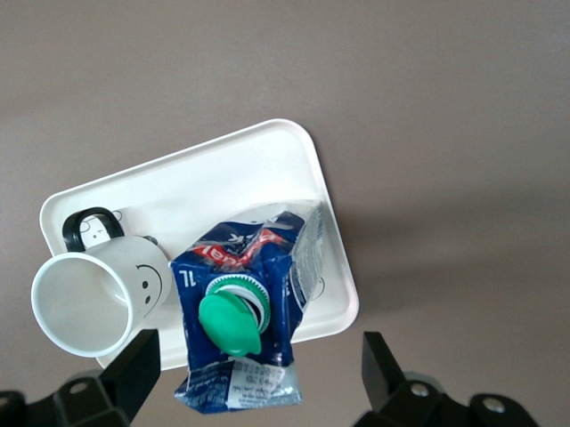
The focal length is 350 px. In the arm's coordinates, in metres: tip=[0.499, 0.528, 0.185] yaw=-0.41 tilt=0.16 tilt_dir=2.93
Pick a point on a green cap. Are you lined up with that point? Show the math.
Green cap: at (226, 319)
Where the gripper would land: (264, 340)
Error right in the image ≈ -0.014 m
Error up in the image ≈ 0.016 m
Image right, in the arm's axes = (cos(yaw), sin(yaw)) = (cos(-0.41), sin(-0.41)) = (0.917, -0.399)
Image up, in the arm's axes = (-sin(yaw), cos(yaw)) = (0.399, 0.917)
Move = error right × image right + error up × image up = -0.014 × (0.917, -0.399) + 0.016 × (0.399, 0.917) = (-0.006, 0.020) m
Goal = tip + move = (0.499, 0.528) + (-0.006, 0.020) = (0.493, 0.548) m
Length of the move = √((-0.006)² + 0.020²) = 0.021 m
Lined up (within 0.02 m)? 0.021 ≥ 0.02, so no
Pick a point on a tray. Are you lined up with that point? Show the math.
Tray: at (171, 197)
Where the gripper would land: (264, 340)
Error right in the image ≈ -0.138 m
Error up in the image ≈ 0.049 m
Image right, in the arm's axes = (cos(yaw), sin(yaw)) = (cos(-0.41), sin(-0.41)) = (0.917, -0.399)
Image up, in the arm's axes = (-sin(yaw), cos(yaw)) = (0.399, 0.917)
Move = error right × image right + error up × image up = -0.138 × (0.917, -0.399) + 0.049 × (0.399, 0.917) = (-0.107, 0.100) m
Goal = tip + move = (0.499, 0.528) + (-0.107, 0.100) = (0.392, 0.628) m
Length of the move = √((-0.107)² + 0.100²) = 0.146 m
Lined up (within 0.02 m)? 0.146 ≥ 0.02, so no
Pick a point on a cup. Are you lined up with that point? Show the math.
Cup: at (95, 293)
Where the gripper would land: (264, 340)
Error right in the image ≈ -0.206 m
Error up in the image ≈ -0.044 m, after correcting for the viewing angle (in raw pixels, the point is above the landing spot)
Image right, in the arm's axes = (cos(yaw), sin(yaw)) = (cos(-0.41), sin(-0.41)) = (0.917, -0.399)
Image up, in the arm's axes = (-sin(yaw), cos(yaw)) = (0.399, 0.917)
Move = error right × image right + error up × image up = -0.206 × (0.917, -0.399) + (-0.044) × (0.399, 0.917) = (-0.206, 0.042) m
Goal = tip + move = (0.499, 0.528) + (-0.206, 0.042) = (0.293, 0.570) m
Length of the move = √((-0.206)² + 0.042²) = 0.210 m
Lined up (within 0.02 m)? 0.210 ≥ 0.02, so no
